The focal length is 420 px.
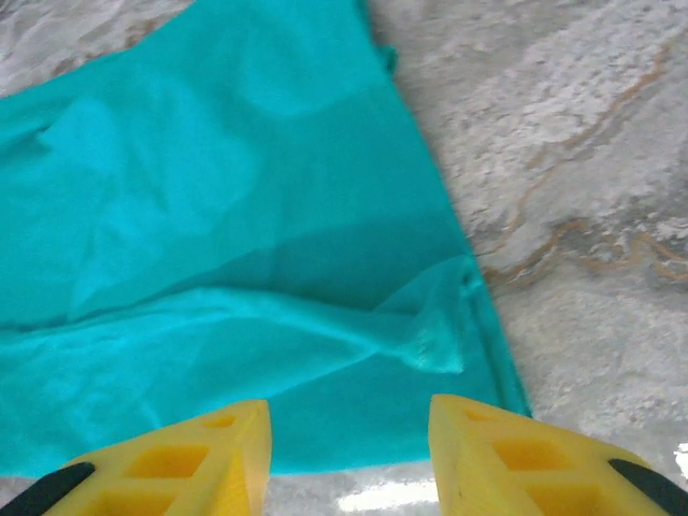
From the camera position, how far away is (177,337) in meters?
0.235

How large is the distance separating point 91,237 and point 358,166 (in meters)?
0.183

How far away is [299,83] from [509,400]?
0.518 ft

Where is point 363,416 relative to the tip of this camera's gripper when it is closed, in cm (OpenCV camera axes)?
(0.7, 3.6, 9.5)

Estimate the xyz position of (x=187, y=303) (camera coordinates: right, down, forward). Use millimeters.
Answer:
(-86, 24, 227)

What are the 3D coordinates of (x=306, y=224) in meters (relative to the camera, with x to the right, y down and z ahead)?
(-0.018, -0.016, 0.192)

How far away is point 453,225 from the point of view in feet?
0.534

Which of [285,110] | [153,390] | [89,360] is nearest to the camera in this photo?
[285,110]

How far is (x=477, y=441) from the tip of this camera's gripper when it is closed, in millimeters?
32

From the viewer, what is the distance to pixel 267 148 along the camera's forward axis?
197 mm

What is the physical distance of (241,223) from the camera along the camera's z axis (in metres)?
0.209

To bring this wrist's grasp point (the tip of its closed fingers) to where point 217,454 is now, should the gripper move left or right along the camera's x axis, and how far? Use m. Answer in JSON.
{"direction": "left", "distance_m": 0.022}

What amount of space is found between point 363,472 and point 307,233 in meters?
0.114

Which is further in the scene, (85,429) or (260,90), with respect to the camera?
(85,429)

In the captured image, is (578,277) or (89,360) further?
(89,360)

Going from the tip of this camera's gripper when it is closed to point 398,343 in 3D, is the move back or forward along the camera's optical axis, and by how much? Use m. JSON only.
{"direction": "forward", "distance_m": 0.042}

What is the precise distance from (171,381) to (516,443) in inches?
8.46

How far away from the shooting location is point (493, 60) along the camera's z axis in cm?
15.4

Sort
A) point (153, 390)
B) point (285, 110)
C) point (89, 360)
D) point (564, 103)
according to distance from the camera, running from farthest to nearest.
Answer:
point (89, 360)
point (153, 390)
point (285, 110)
point (564, 103)

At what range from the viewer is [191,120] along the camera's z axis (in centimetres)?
21.2

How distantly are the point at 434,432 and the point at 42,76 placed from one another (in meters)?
0.319

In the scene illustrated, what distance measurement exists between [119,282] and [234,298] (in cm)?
9.5

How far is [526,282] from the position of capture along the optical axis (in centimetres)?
15.7

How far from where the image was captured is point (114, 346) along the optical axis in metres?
0.258

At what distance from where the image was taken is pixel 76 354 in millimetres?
274

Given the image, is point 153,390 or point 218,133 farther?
point 153,390

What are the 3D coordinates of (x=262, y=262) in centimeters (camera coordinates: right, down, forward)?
(-4.0, 0.2, 20.6)
